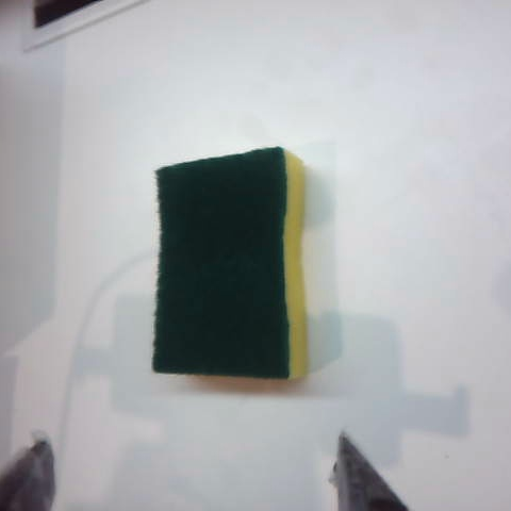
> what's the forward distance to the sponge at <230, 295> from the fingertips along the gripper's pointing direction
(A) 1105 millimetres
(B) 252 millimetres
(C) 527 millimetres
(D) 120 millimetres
D
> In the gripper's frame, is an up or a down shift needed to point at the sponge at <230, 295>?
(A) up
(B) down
B
